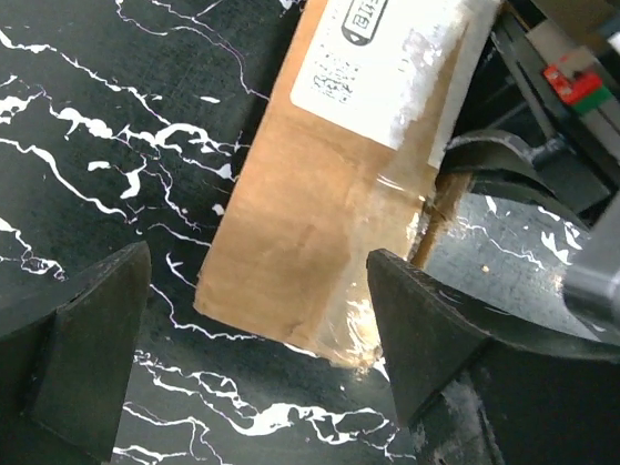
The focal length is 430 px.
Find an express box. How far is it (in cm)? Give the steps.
Pixel: (354, 167)
Endpoints: (272, 93), (444, 153)
Span in the image = √((444 - 272)² + (153 - 93)²) = 182 px
True span ≈ 7.0 cm
Distance from the camera = focal length · true span / span in the image = 430 · 7.0 / 182 = 16.5 cm
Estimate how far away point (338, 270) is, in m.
0.16
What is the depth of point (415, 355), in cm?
10.2
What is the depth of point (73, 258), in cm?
23.1
